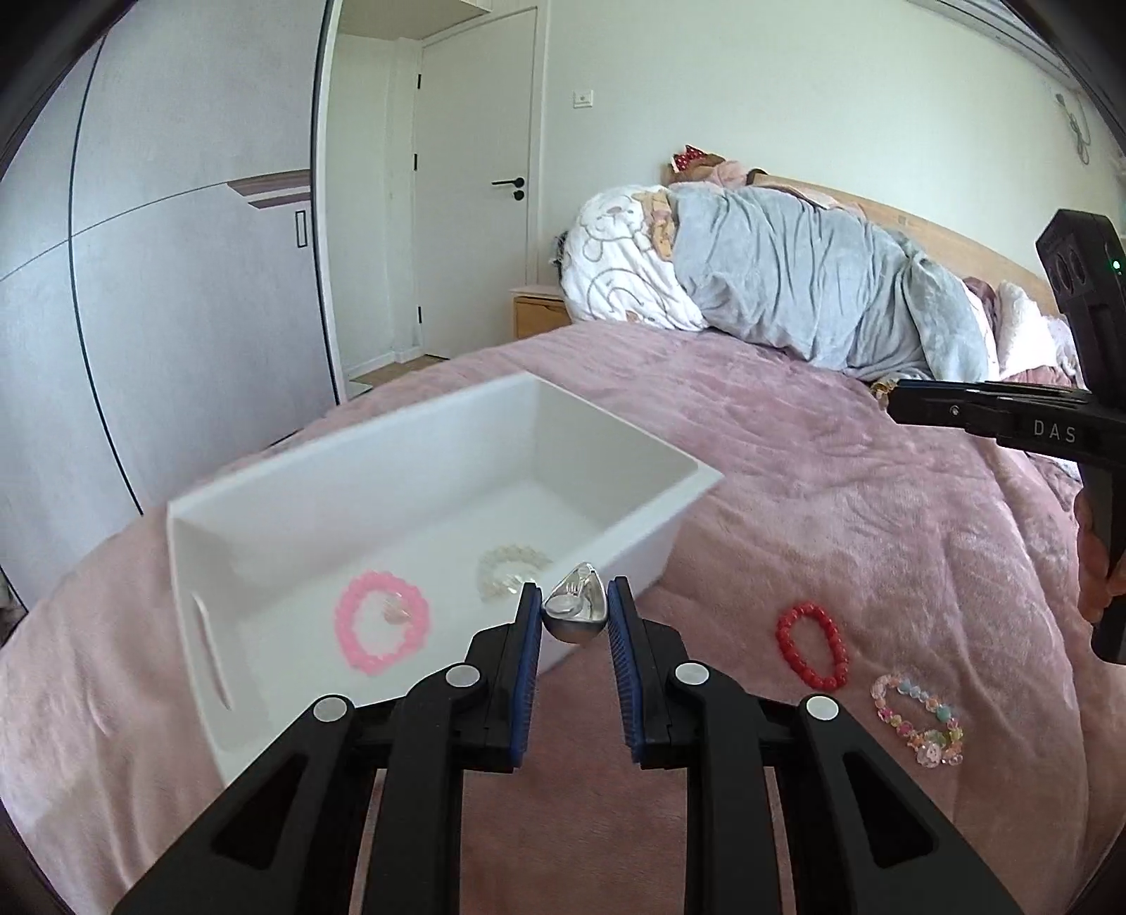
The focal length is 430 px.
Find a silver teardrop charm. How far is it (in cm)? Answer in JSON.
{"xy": [578, 611], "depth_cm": 11.6}
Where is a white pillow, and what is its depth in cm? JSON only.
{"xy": [620, 268], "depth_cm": 93.5}
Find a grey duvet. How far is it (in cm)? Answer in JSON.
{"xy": [810, 282], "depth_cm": 82.2}
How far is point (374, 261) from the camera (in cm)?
205.0
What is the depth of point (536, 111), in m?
1.44
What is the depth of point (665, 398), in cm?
61.7
